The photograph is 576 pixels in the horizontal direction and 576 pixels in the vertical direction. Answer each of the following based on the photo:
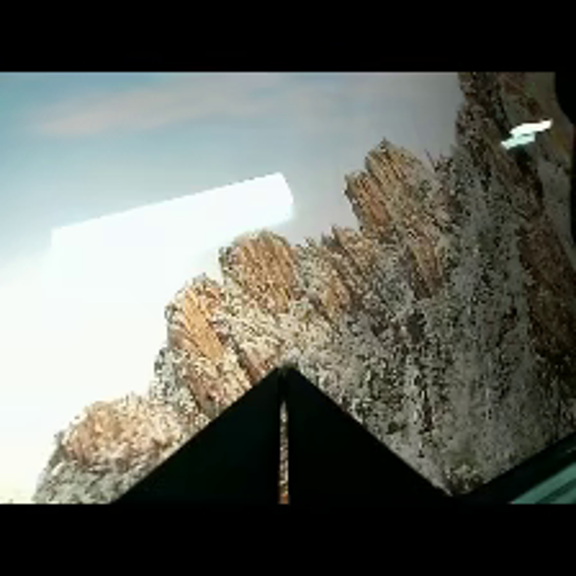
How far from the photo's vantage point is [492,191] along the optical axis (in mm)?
752

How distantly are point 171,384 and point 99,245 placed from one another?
0.15 metres

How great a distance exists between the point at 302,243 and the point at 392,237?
109 millimetres

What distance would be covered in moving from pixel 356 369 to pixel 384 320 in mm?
65

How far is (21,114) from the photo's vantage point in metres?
0.60

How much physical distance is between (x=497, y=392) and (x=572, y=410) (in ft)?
0.33

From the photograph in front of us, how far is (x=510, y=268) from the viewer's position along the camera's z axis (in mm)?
728

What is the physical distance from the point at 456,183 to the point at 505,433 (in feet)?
0.96

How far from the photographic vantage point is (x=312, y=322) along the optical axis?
630 millimetres

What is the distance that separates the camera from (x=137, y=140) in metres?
0.63

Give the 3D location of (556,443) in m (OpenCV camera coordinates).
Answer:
(0.319, 0.162, 0.684)

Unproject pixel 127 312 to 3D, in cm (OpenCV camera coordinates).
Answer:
(-13.2, 1.4, 57.6)

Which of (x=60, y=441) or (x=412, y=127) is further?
(x=412, y=127)

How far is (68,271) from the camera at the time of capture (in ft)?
1.87

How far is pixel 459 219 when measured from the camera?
0.72 meters

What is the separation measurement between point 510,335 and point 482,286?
0.208ft

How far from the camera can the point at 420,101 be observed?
0.76 m

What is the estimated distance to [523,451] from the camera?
0.67 metres

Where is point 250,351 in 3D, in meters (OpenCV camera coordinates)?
(-0.017, 0.052, 0.601)
